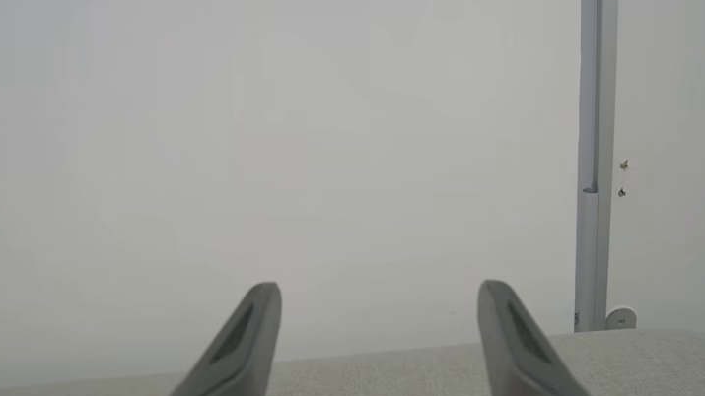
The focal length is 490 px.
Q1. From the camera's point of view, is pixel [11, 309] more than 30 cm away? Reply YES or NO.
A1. YES

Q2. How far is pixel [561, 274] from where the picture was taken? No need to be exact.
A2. approx. 64 cm

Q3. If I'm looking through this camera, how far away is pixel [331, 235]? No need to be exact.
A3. approx. 63 cm

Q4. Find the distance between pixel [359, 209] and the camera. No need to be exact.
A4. approx. 62 cm

